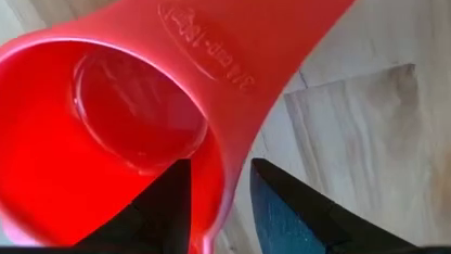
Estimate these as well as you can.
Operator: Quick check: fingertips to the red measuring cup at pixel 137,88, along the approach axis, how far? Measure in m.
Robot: 0.030 m
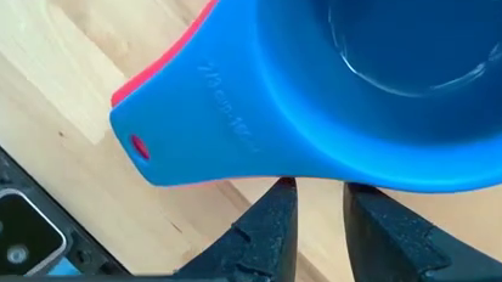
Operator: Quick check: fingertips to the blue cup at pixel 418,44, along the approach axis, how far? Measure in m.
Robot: 0.026 m
